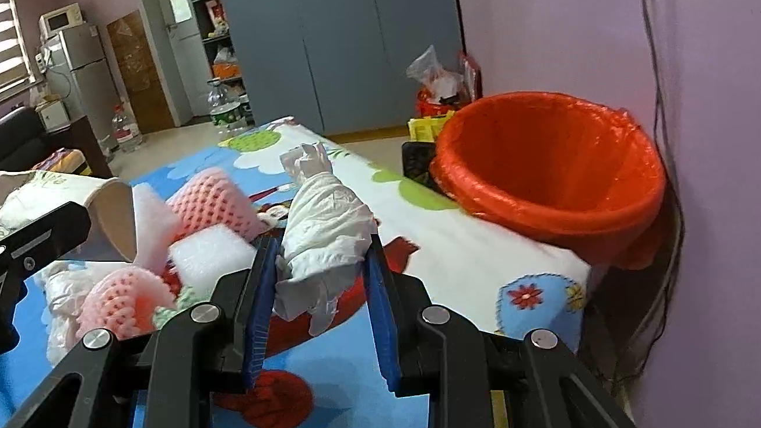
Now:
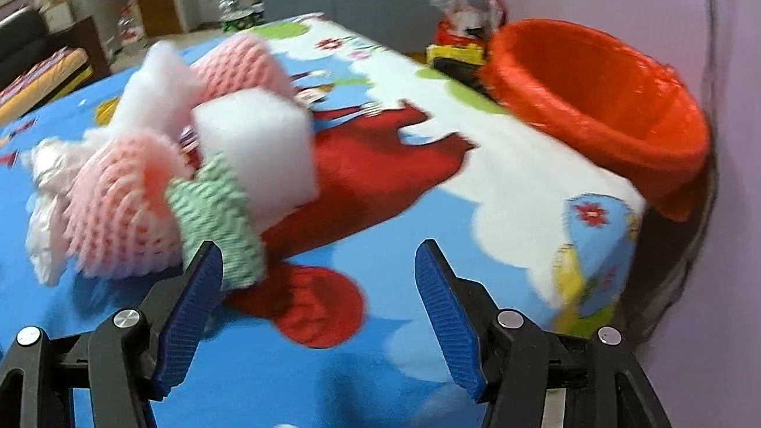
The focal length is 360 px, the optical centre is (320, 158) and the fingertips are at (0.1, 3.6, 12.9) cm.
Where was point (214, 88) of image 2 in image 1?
[186, 224]
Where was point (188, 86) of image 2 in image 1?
[165, 223]
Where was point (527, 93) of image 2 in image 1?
[466, 187]
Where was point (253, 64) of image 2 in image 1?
[216, 200]
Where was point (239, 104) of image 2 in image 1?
[205, 243]
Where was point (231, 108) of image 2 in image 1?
[198, 248]
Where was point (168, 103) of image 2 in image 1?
[150, 239]
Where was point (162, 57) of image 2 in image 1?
[144, 200]
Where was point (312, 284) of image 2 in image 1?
[272, 384]
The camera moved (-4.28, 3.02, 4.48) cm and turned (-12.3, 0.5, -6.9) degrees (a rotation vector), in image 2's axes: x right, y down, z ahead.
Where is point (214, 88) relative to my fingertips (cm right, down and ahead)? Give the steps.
In image 1: (186, 224)
Lens distortion: too large to triangulate
Depth by eye ≈ 25.8 cm
Right of the camera ≈ -7.9 cm
Down from the camera ≈ -5.2 cm
From the fingertips = (right, down, depth) − fingertips = (-7.9, -5.2, 25.8) − (0.1, 3.6, 12.9) = (-8.0, -8.8, 12.9) cm
If I closed now, would that point be between the fingertips? no
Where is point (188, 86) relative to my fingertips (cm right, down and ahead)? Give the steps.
In image 1: (165, 223)
Lens distortion: too large to triangulate
Depth by eye ≈ 24.8 cm
Right of the camera ≈ -9.7 cm
Down from the camera ≈ -5.3 cm
From the fingertips = (right, down, depth) − fingertips = (-9.7, -5.3, 24.8) − (0.1, 3.6, 12.9) = (-9.8, -8.9, 11.9) cm
If I closed now, would that point be between the fingertips? no
